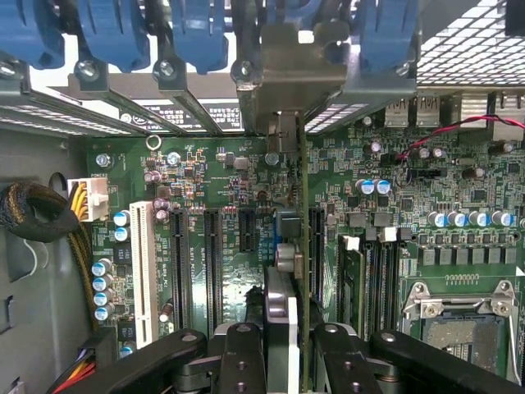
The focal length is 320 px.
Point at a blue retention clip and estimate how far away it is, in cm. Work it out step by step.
Position in the image: (196, 34)
Opposite edges: (174, 38), (224, 33)
Size in the image = sqrt((224 - 174)^2 + (38 - 33)^2) = 50 px
True size: about 1.1 cm
Depth = focal length * true size / size in the image = 320 * 1.1 / 50 = 7.0 cm
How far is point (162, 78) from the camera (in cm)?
8.3
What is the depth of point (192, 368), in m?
0.090
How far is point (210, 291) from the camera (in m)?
0.199
